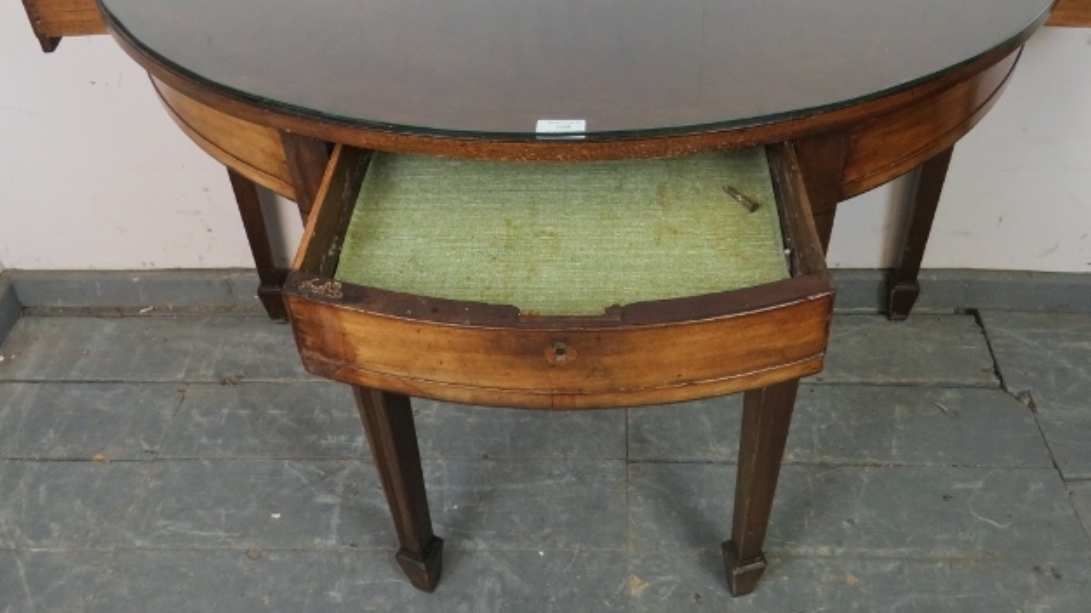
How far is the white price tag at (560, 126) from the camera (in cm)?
81.4
